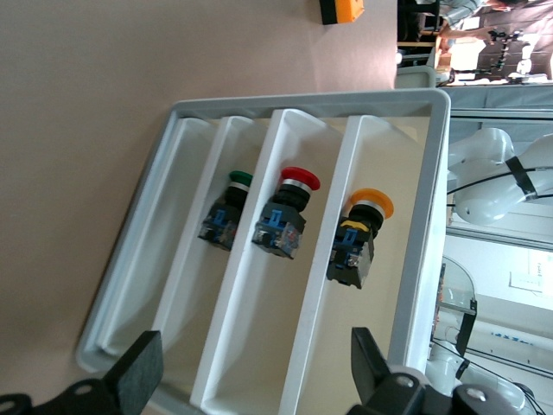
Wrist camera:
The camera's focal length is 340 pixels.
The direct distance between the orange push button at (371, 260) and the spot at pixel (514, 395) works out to 132.0 cm.
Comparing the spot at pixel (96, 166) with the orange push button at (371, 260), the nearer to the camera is the orange push button at (371, 260).
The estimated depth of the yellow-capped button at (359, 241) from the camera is 25.3 cm.
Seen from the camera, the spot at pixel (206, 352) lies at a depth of 25.4 cm.
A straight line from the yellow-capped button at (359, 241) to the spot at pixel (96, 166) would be 24.9 cm long.
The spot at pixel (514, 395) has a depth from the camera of 116.8 cm.
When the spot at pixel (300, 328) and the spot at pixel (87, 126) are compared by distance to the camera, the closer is the spot at pixel (300, 328).
